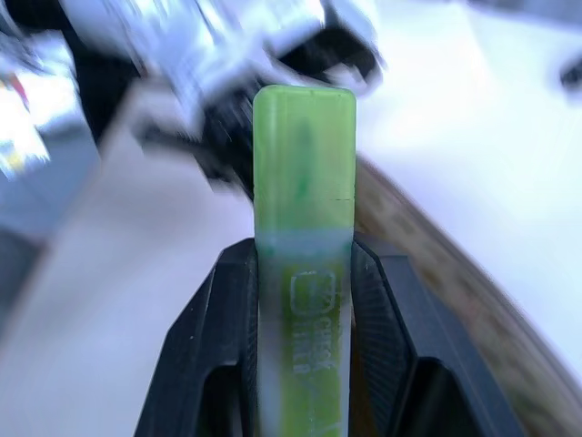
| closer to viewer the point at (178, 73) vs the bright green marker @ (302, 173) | the bright green marker @ (302, 173) |
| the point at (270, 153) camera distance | 8.8 cm |
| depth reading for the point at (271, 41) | 16.1 cm |
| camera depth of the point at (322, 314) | 9.2 cm |
